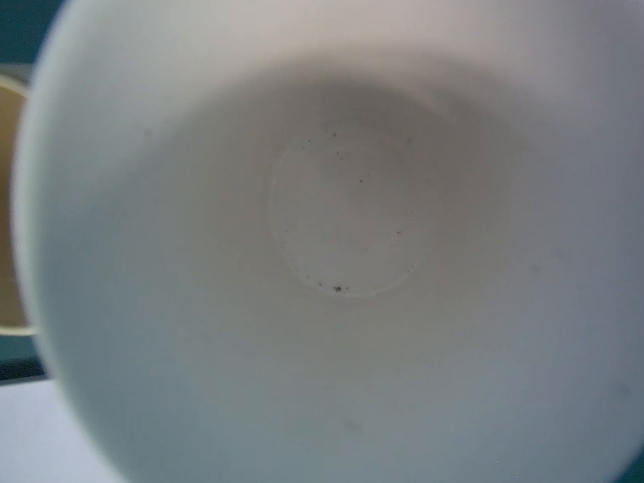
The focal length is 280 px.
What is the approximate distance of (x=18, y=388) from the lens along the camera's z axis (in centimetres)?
23.4

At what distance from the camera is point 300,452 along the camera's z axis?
0.078m

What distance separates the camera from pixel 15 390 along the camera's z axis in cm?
23.4

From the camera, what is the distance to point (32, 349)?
0.227 meters

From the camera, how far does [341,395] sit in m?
0.080

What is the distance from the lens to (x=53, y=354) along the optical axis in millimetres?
60

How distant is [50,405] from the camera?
23.4 centimetres

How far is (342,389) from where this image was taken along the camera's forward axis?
82mm

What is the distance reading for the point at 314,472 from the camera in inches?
2.34
